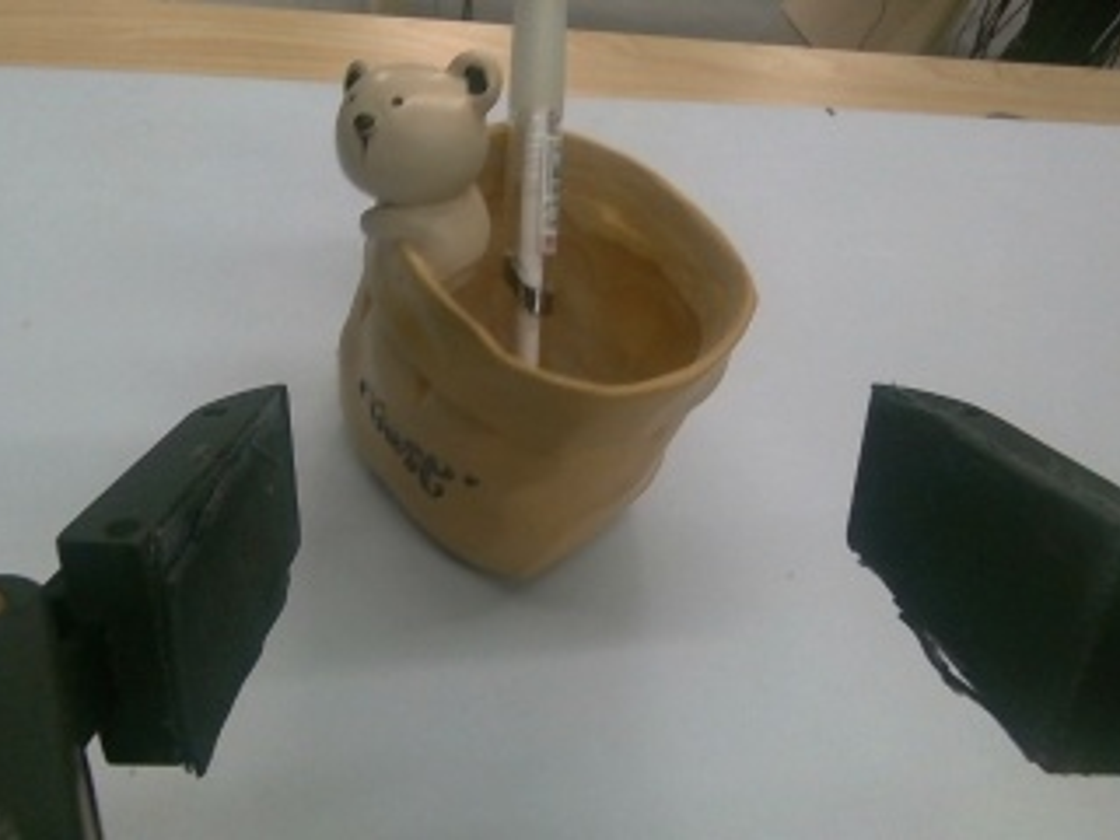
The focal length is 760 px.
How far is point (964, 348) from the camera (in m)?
0.274
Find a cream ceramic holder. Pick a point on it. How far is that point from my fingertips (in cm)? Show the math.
Where the fingertips would meet: at (565, 433), depth ≈ 11.2 cm
Cream ceramic holder: at (509, 446), depth ≈ 14.4 cm
Ahead = object depth - fingertip depth = 14.4 - 11.2 = 3.2 cm
Right of the fingertips ≈ -0.8 cm
Down from the fingertips ≈ 0.3 cm
Straight-line distance = √(ahead² + right² + down²) = √(3.2² + (-0.8)² + 0.3²) = 3.3 cm
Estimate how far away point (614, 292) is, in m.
0.189
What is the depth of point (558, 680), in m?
0.175
